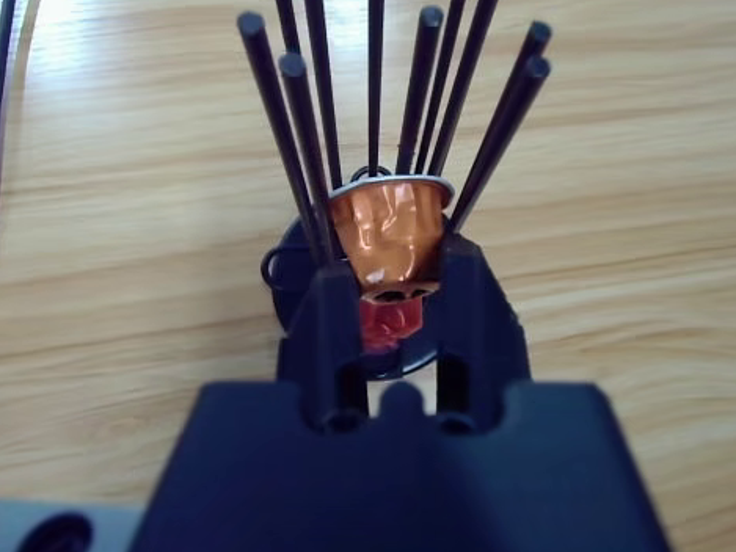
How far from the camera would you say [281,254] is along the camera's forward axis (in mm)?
255

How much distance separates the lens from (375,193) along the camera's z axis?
113 mm

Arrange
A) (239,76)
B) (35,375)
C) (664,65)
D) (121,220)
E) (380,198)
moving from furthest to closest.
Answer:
(664,65) → (239,76) → (121,220) → (35,375) → (380,198)

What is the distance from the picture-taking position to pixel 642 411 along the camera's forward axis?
0.817ft

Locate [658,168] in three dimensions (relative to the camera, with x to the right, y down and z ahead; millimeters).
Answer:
(190, -70, 293)

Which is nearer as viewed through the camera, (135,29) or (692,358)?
(692,358)

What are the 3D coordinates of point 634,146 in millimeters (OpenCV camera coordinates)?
(176, -86, 297)

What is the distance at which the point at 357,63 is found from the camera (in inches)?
11.92

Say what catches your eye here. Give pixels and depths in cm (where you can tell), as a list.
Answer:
- black rod rack (377, 65)
- orange capsule (388, 234): 11.2 cm

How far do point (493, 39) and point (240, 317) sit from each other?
247 mm

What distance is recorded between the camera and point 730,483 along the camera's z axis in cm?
24.0

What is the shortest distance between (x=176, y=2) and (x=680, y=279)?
36.3 centimetres

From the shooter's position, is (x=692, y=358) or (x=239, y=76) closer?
(x=692, y=358)

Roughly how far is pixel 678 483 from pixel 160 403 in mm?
274

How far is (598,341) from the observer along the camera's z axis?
259 millimetres

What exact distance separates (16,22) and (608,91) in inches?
15.08

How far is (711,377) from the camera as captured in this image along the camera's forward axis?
0.841 feet

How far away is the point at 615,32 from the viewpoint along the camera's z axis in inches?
12.70
